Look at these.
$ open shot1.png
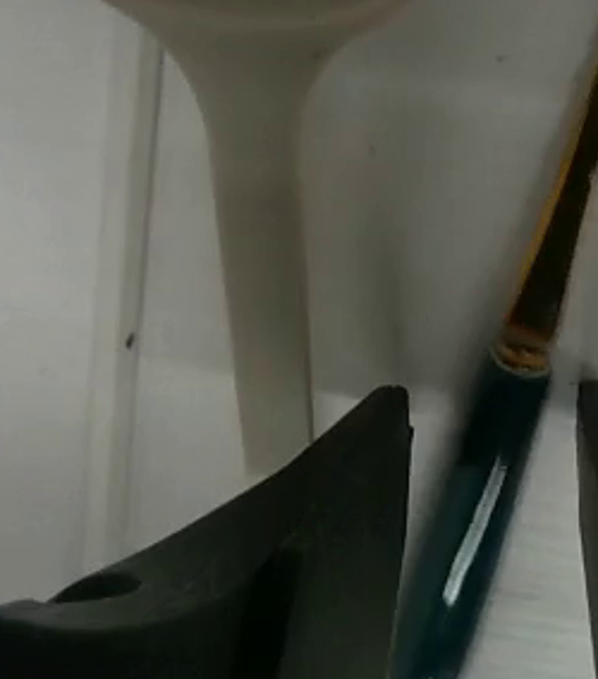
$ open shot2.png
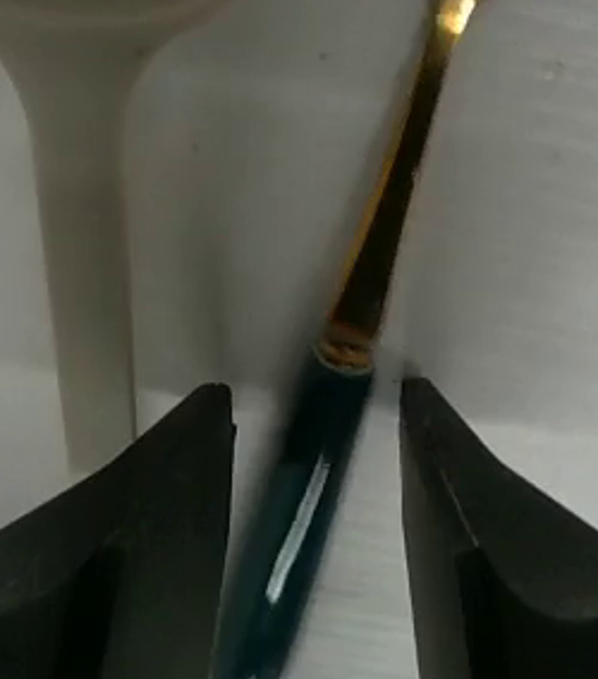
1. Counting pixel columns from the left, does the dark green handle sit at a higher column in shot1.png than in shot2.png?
Yes.
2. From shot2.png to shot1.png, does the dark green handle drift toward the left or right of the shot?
Right.
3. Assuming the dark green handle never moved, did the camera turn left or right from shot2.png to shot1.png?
Left.
